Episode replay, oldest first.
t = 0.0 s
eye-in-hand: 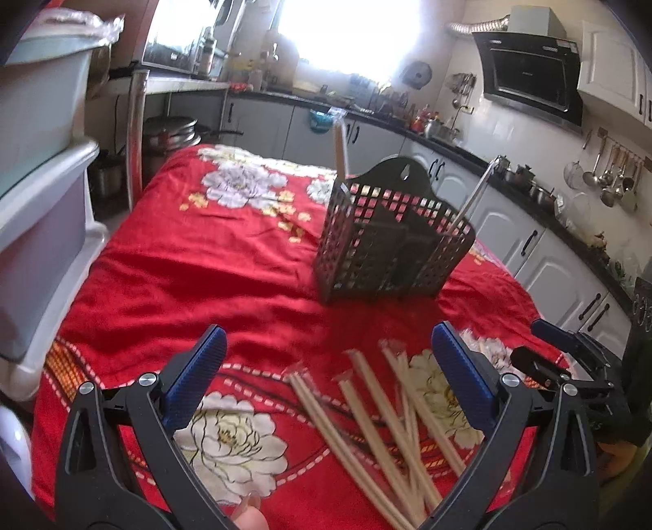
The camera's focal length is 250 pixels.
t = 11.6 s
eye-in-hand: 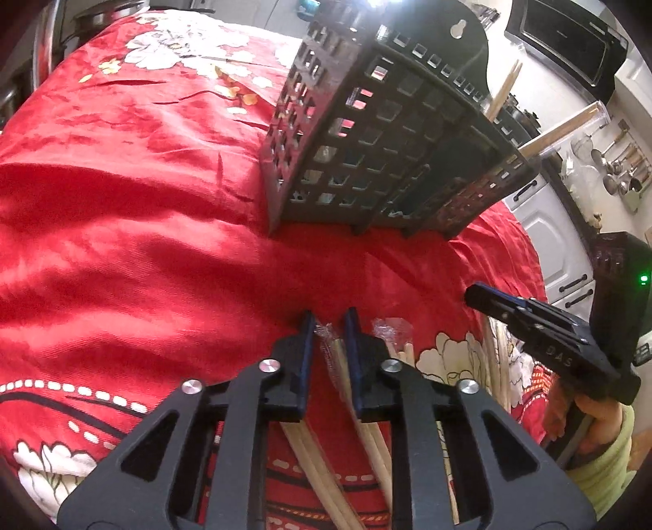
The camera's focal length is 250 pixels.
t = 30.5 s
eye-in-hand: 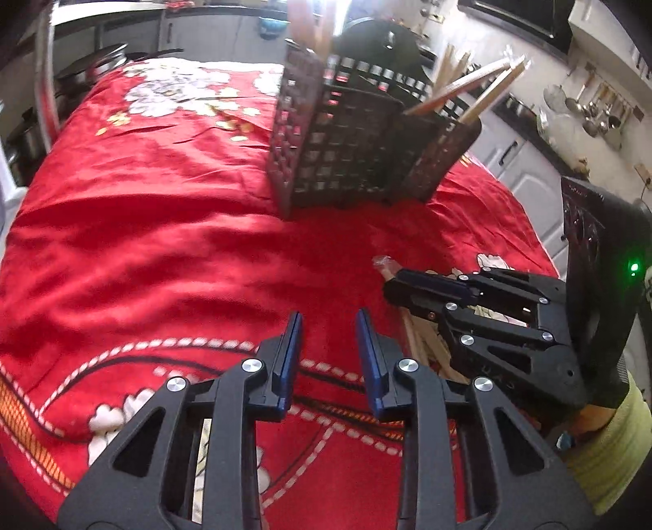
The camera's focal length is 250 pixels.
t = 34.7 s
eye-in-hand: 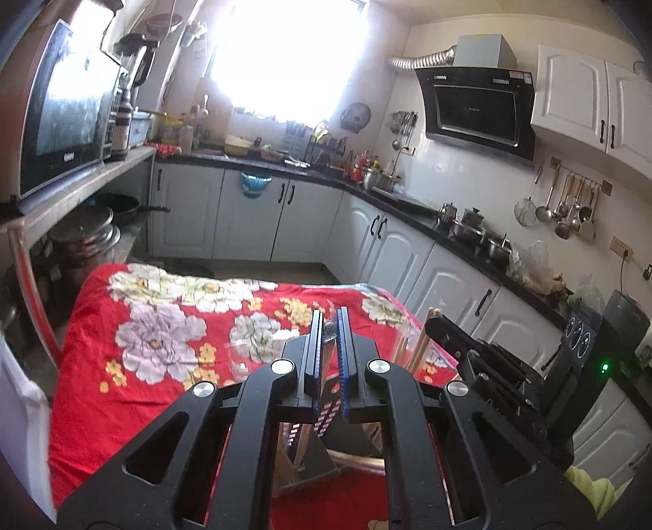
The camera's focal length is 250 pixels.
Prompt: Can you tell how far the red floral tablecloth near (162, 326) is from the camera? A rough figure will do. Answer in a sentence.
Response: From where the picture was taken, the red floral tablecloth near (162, 326) is about 35 centimetres away.

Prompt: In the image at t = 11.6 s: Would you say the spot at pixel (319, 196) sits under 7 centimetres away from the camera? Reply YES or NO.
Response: NO

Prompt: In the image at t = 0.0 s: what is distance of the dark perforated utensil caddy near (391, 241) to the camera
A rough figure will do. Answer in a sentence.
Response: The range from the camera to the dark perforated utensil caddy near (391, 241) is 25 centimetres.

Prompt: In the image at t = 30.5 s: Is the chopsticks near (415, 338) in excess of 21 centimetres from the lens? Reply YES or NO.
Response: NO

